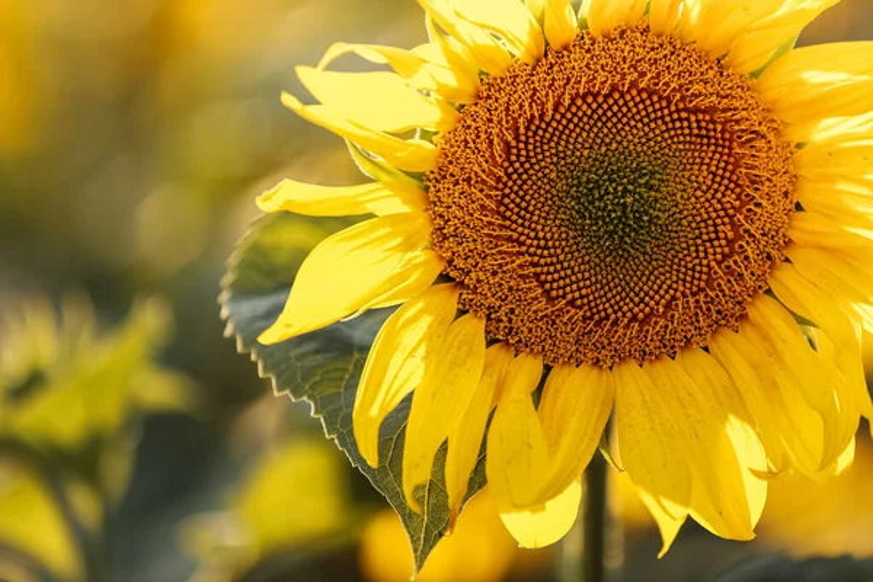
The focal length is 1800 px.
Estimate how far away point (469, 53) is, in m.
0.619
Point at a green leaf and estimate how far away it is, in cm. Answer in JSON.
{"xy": [326, 365], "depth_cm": 64.4}
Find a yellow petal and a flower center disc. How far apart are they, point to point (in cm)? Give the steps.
Yellow petal: pixel (441, 400), depth ≈ 61.8 cm
Flower center disc: pixel (613, 200), depth ≈ 63.6 cm
Gap across the image ≈ 9.3 cm
Depth gap = 63.6 − 61.8 = 1.8 cm
Total distance = √(gap across the image² + depth gap²) = √(9.3² + 1.8²) = 9.5 cm
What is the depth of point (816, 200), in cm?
64.0
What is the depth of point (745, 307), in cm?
65.2
